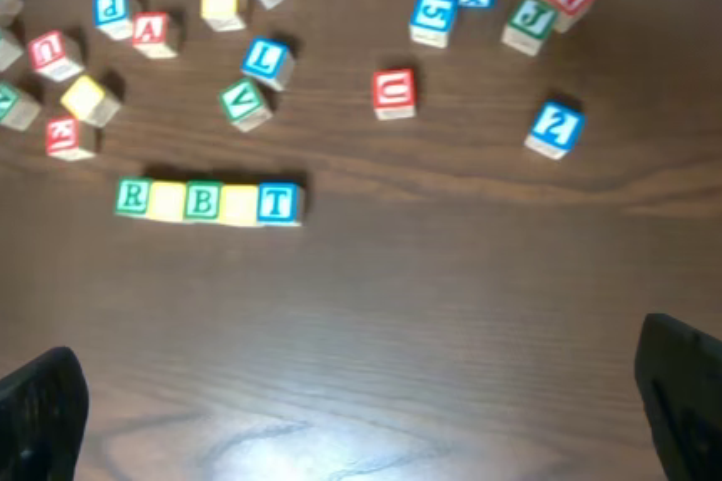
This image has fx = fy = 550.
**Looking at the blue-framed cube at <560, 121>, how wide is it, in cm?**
3.1 cm.

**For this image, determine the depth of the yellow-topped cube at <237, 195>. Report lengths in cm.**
42.5 cm.

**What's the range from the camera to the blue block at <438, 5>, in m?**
0.425 m.

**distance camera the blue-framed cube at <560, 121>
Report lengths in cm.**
39.4 cm.

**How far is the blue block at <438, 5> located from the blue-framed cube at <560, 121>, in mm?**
129 mm.

